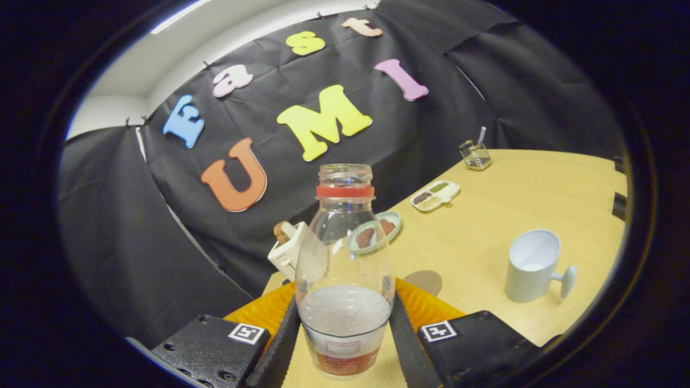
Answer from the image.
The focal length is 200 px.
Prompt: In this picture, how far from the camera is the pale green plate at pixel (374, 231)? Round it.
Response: 10cm

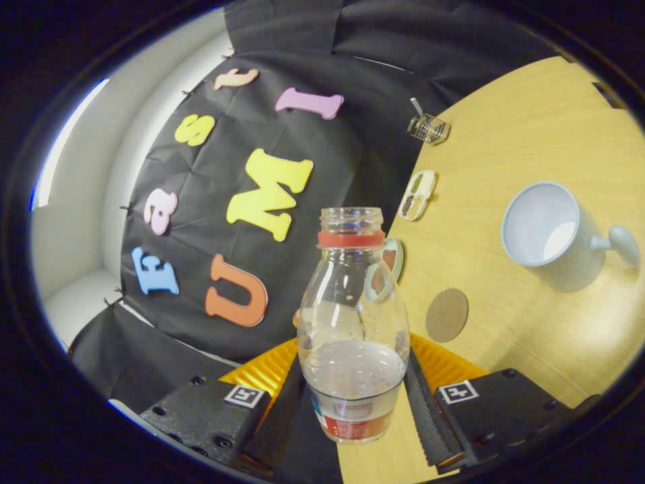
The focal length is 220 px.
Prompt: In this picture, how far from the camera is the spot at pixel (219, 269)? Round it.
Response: 87cm

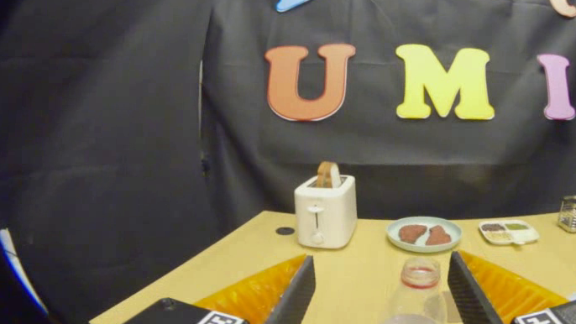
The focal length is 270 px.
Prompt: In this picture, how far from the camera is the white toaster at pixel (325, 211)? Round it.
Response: 62cm

